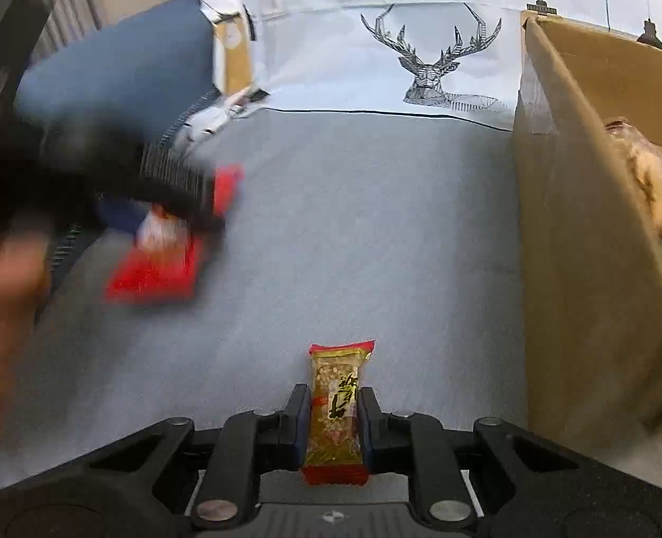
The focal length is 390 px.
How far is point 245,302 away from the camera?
250 mm

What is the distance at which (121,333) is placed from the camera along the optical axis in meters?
0.24

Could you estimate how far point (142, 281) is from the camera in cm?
22.8

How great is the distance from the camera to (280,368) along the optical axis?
214mm

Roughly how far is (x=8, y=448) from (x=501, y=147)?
490 millimetres

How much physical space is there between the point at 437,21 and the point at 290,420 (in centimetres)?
53.2

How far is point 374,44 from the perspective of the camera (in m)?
0.48

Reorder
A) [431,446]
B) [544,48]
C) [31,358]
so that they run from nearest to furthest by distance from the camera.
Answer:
[431,446] → [544,48] → [31,358]

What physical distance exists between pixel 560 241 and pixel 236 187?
0.27m

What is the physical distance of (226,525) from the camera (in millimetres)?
50

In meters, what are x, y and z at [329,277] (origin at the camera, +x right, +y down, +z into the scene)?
(-0.001, 0.005, 0.258)

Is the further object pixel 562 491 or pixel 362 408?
pixel 362 408

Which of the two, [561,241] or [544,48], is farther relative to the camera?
[544,48]

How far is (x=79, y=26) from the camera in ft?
2.14

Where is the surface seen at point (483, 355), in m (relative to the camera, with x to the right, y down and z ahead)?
(0.086, 0.047, 0.207)

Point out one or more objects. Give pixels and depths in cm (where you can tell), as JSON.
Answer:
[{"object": "small golden peanut bar", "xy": [336, 404], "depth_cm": 13.3}, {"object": "cardboard box", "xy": [583, 244], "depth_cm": 13.5}, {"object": "grey cloth", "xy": [365, 244], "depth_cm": 27.6}, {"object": "red packet", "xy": [158, 260]}]

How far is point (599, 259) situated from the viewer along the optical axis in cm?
11.6

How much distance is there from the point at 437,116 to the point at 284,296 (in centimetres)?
27.2
